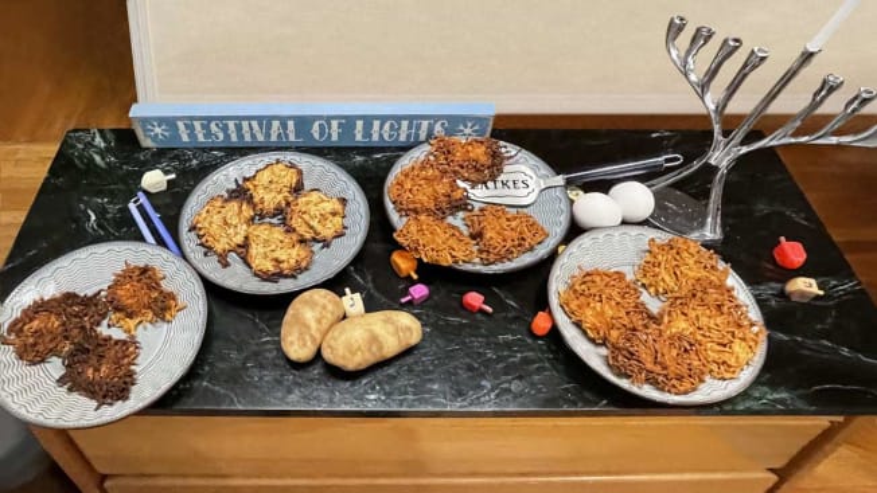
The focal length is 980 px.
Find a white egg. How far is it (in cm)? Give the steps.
Position in the image: (596, 211)
Edge pixels: (573, 208), (620, 212)
Apparent size = √((620 - 573)² + (212 - 208)²) = 47 px
Real size ≈ 5.6 cm
Depth = focal length · real size / apparent size = 980 · 5.6 / 47 = 116.8 cm
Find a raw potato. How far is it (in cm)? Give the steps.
Position in the image: (370, 339)
Edge pixels: (322, 352), (418, 324)
Apparent size = √((418 - 322)² + (352 - 324)²) = 100 px
Real size ≈ 10.6 cm
Depth = focal length · real size / apparent size = 980 · 10.6 / 100 = 103.9 cm
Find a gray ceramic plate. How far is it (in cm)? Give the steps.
Position in the image: (626, 261)
Edge pixels: (564, 250), (739, 392)
Apparent size = √((739 - 564)² + (392 - 250)²) = 225 px
Real size ≈ 25.9 cm
Depth = focal length · real size / apparent size = 980 · 25.9 / 225 = 112.8 cm
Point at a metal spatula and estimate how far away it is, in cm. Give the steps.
Position in the image: (533, 184)
Edge pixels: (468, 192), (681, 160)
Apparent size = √((681 - 468)² + (192 - 160)²) = 215 px
Real size ≈ 26.1 cm
Depth = focal length · real size / apparent size = 980 · 26.1 / 215 = 119.0 cm
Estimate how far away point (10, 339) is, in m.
1.001
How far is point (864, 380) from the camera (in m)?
1.084
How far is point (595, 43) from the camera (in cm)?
148.1
